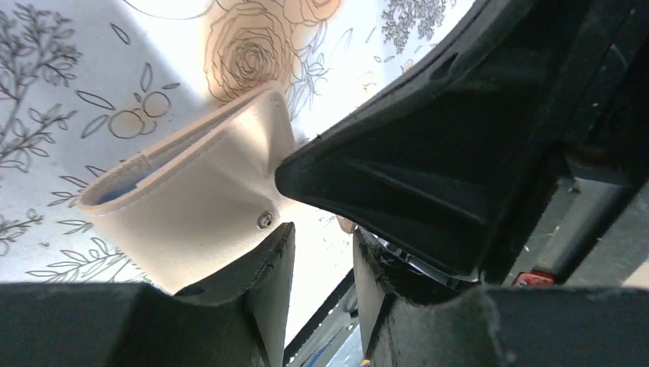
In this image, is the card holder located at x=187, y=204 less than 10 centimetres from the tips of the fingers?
Yep

